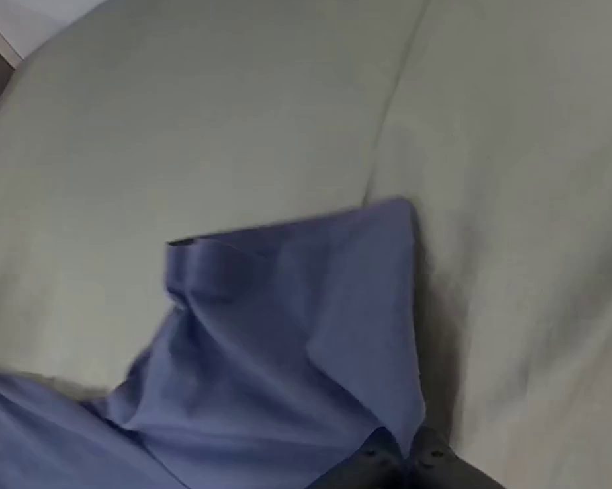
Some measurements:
The spot at column 225, row 246 appears at a camera distance of 21.5 cm.
The depth of the spot at column 214, row 228 is 24.4 cm.
Of the spot at column 526, row 461 and the spot at column 409, row 174, the one farther from the camera is the spot at column 409, row 174.
The photo places the spot at column 367, row 241 at a depth of 19.6 cm.
The spot at column 548, row 395 is at a depth of 13.6 cm.
